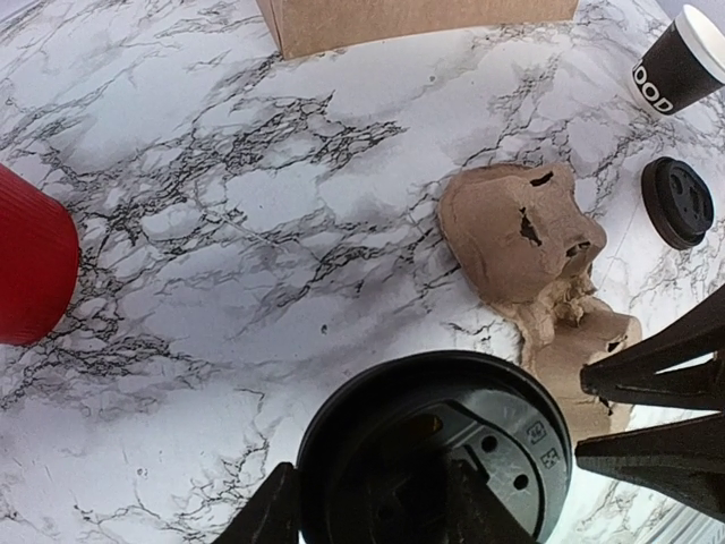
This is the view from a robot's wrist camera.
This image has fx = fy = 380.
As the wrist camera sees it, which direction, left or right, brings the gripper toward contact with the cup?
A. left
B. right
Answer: B
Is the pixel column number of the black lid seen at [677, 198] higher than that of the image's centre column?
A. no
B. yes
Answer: B
